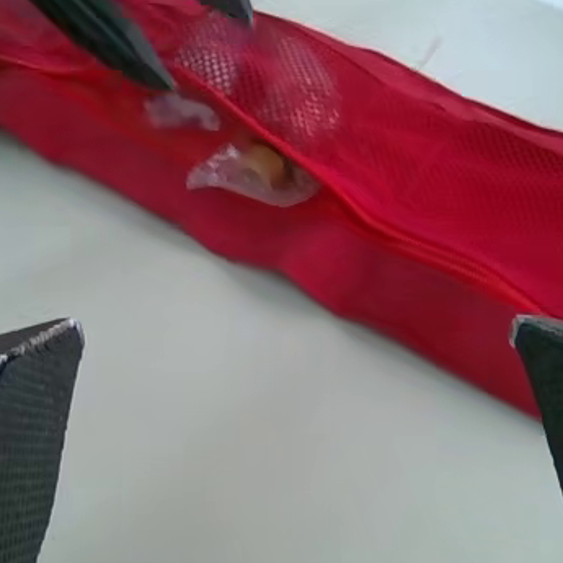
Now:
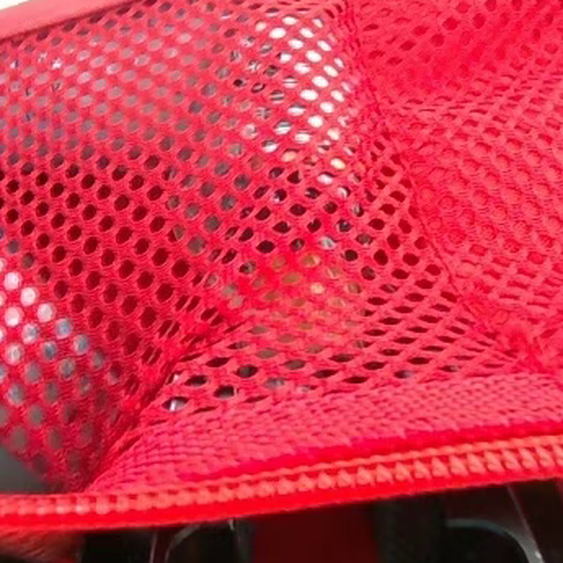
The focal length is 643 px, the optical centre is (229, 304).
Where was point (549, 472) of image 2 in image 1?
[338, 193]
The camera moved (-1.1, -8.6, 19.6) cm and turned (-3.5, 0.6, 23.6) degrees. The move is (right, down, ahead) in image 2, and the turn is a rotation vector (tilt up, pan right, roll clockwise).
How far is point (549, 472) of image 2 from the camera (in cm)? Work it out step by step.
Match in image 1: (338, 193)
Lens distortion: small
Without the rotation = (338, 193) rotated by (3.5, -0.6, -23.6) degrees = (271, 120)
Parallax in y = 120 − 472 = -352 px
Pixels from centre = 120 − 304 = -184 px
Depth = (focal length × move down − pixels from centre × move ahead) ÷ parallax = (643 × (-8.6) − (-184) × 19.6) ÷ (-352) = (-5529.8 − (-3606.4)) ÷ (-352) = -1923.4 ÷ (-352) = 5.5 cm
